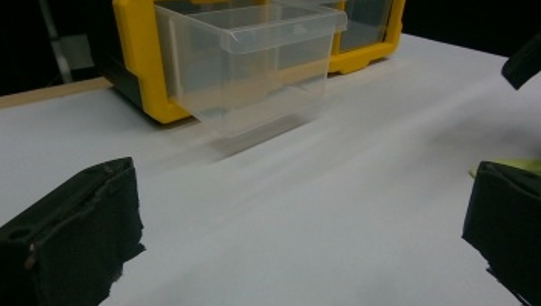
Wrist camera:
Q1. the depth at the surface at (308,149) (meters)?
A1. 0.287 meters

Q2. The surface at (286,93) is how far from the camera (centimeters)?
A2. 27.9 centimeters

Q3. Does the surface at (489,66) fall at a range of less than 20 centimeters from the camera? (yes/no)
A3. No

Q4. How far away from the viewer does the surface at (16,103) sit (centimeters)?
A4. 35.6 centimeters

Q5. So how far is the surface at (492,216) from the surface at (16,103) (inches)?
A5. 17.0 inches

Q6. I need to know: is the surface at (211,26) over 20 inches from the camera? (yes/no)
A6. No

